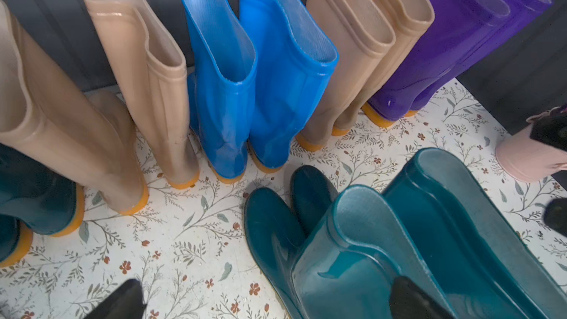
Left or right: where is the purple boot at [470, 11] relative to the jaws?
right
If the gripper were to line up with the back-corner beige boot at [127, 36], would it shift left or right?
left
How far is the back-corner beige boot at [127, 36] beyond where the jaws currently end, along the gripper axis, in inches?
9.5 inches
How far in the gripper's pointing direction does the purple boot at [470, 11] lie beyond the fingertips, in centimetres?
30.9 centimetres
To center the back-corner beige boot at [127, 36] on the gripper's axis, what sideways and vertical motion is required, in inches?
left 6.0 inches, then up 2.4 inches
